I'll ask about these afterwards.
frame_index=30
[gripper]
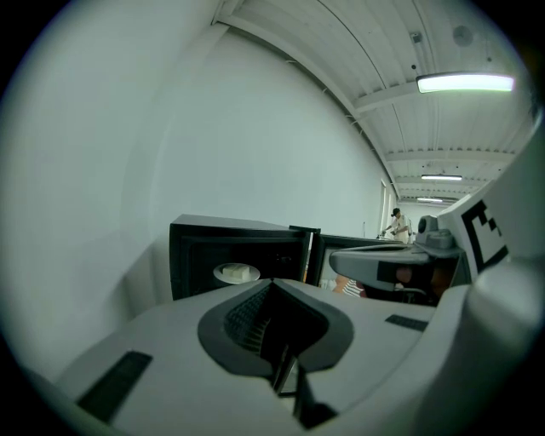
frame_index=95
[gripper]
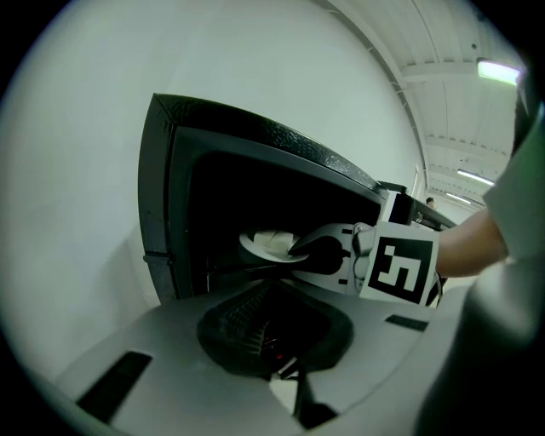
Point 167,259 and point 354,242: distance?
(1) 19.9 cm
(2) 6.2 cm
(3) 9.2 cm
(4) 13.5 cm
1
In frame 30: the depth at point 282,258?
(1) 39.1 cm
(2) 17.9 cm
1
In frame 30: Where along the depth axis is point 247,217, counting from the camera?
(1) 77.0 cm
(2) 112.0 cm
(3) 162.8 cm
1
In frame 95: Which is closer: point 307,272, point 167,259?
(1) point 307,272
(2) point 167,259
2
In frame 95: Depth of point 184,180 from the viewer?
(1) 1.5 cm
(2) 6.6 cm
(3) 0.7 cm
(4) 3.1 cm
2
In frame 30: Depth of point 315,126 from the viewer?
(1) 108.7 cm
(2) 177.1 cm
1
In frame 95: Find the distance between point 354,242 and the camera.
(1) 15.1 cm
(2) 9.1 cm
1
